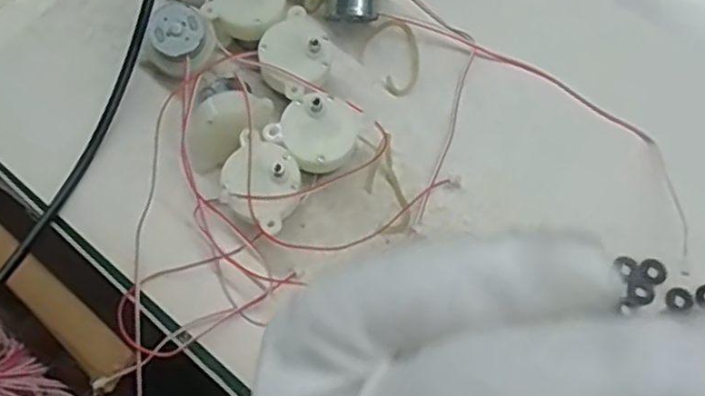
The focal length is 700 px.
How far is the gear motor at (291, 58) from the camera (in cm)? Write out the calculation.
Edges: (266, 84), (325, 30)
Real size ≈ 3.6 cm
Size in the image = √((325 − 266)² + (84 − 30)²) = 80 px
Distance from the camera = focal length × real size ÷ size in the image = 700 × 3.6 ÷ 80 = 31.5 cm
